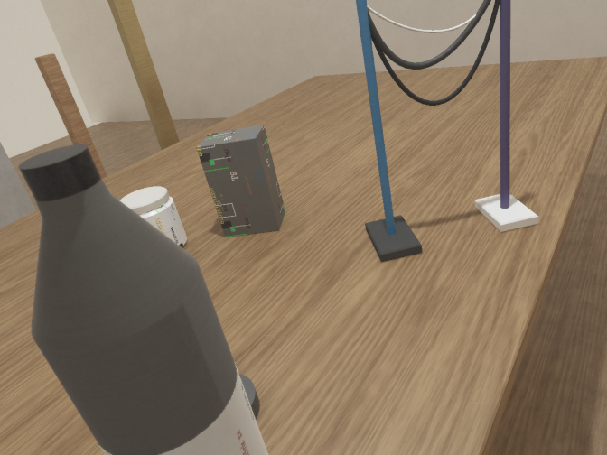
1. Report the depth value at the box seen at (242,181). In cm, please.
I'd say 75.6 centimetres.
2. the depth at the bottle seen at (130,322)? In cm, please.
Close to 22.2 centimetres.
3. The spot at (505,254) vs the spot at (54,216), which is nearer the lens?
The spot at (54,216) is closest.
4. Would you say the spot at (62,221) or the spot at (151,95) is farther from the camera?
the spot at (151,95)
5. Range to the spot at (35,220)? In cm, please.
Depth: 107.6 centimetres.
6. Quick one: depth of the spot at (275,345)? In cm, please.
I'd say 54.4 centimetres.
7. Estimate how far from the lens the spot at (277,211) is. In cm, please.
79.8 centimetres, roughly.
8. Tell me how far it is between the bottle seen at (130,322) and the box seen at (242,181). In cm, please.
The distance is about 54.8 centimetres.
